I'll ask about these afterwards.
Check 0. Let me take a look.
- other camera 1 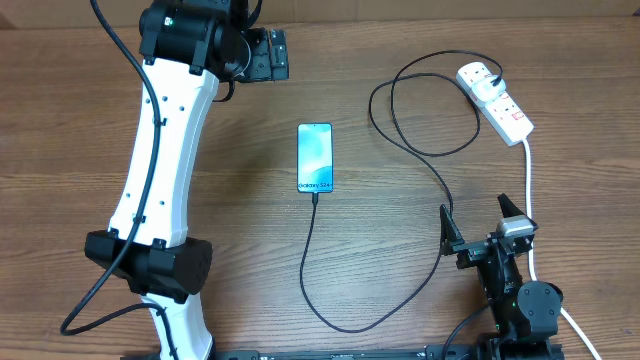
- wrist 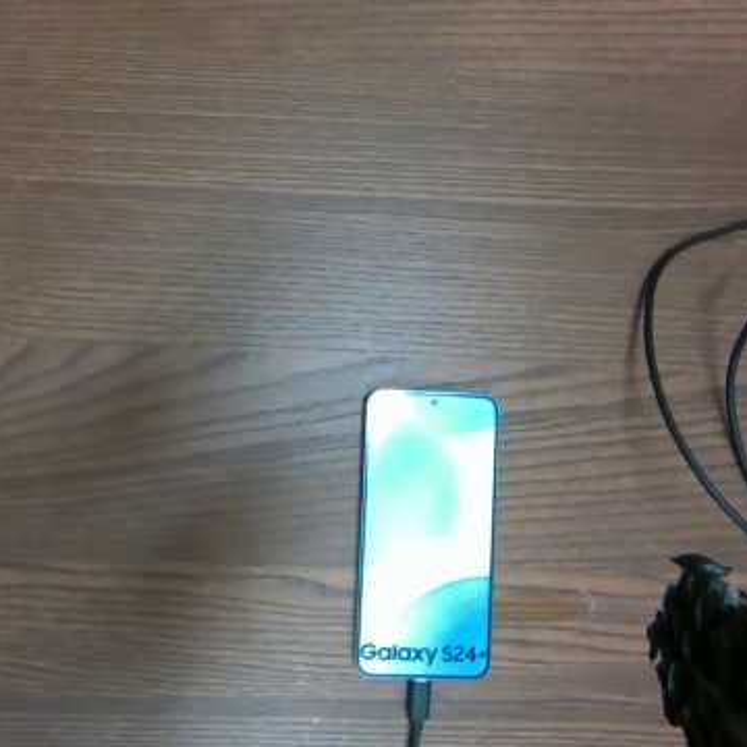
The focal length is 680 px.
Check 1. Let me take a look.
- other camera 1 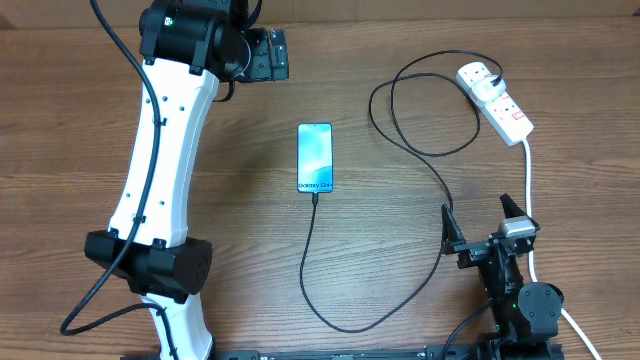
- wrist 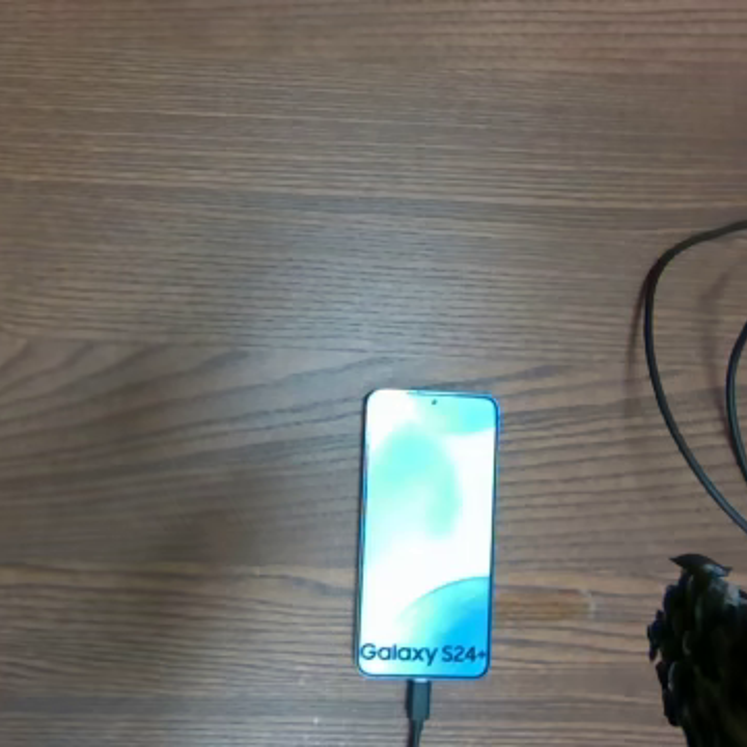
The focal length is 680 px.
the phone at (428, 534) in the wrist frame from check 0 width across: 7 centimeters.
